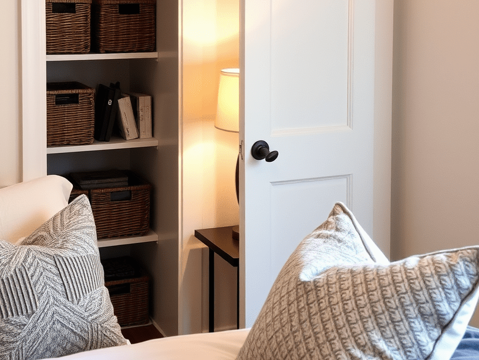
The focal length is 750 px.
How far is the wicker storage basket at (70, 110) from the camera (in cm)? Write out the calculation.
Edge pixels: (70, 81), (70, 145)
Physical size ~ 27.7 cm
Size in pixels = 145 - 81 = 64 px
Distance = focal length * physical size / size in pixels = 750 * 27.7 / 64 = 324.6 cm
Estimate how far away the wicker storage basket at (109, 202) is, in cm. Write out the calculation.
Edge pixels: (69, 201), (149, 201)
Physical size ~ 36.7 cm
Size in pixels = 149 - 69 = 80 px
Distance = focal length * physical size / size in pixels = 750 * 36.7 / 80 = 344.1 cm
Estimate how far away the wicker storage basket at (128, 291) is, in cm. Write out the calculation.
Edge pixels: (122, 257), (133, 325)
Physical size ~ 32.5 cm
Size in pixels = sqrt((133 - 122)**2 + (325 - 257)**2) = 69 px
Distance = focal length * physical size / size in pixels = 750 * 32.5 / 69 = 353.3 cm
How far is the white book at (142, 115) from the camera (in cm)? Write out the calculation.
Edge pixels: (139, 93), (150, 137)
Physical size ~ 21.1 cm
Size in pixels = sqrt((150 - 139)**2 + (137 - 93)**2) = 45 px
Distance = focal length * physical size / size in pixels = 750 * 21.1 / 45 = 351.7 cm
